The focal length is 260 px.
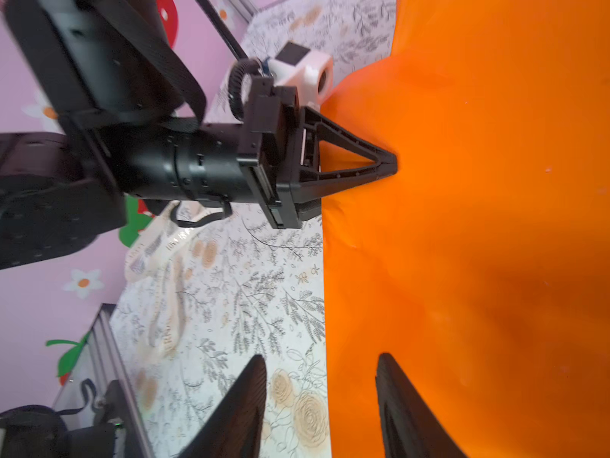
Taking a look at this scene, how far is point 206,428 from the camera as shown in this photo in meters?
0.065

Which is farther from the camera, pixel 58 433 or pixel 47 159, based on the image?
pixel 58 433

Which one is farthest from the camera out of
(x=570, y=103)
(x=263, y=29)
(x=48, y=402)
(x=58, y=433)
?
(x=48, y=402)

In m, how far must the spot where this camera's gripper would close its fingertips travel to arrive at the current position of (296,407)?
0.177

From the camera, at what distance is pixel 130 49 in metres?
0.145

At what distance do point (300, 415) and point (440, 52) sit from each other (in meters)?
0.307

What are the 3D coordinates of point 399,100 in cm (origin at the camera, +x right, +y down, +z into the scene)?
(7.6, -9.6, 19.7)

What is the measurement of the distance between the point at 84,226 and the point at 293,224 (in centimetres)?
13.5

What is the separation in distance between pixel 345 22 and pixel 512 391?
434mm

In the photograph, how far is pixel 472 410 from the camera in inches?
5.20

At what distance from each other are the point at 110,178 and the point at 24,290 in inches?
21.72

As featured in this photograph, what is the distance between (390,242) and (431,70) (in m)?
0.130

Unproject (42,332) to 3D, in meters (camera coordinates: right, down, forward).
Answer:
(-0.526, 0.194, 0.557)

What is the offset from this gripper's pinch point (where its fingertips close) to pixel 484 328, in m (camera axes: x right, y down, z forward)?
(0.093, 0.003, 0.040)

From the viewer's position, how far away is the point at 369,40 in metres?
0.321

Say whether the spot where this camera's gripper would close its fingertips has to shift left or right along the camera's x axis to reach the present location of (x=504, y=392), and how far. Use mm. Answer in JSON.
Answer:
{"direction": "right", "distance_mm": 98}

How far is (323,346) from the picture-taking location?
9.36 inches

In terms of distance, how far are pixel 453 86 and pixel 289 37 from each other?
383mm

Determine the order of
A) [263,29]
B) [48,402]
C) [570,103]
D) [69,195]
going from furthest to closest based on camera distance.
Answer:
[48,402] → [263,29] → [69,195] → [570,103]

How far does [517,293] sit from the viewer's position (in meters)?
0.131

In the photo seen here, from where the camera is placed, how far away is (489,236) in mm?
142

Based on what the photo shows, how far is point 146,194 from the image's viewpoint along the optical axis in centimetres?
20.1

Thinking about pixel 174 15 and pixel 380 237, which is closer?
pixel 380 237

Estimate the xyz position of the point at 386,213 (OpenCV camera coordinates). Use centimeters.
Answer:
(6.0, -1.1, 18.5)

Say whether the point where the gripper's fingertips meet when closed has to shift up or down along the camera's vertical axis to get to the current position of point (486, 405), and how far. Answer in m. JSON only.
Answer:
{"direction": "down", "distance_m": 0.038}

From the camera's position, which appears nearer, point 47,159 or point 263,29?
point 47,159

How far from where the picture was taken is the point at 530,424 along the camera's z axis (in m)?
0.120
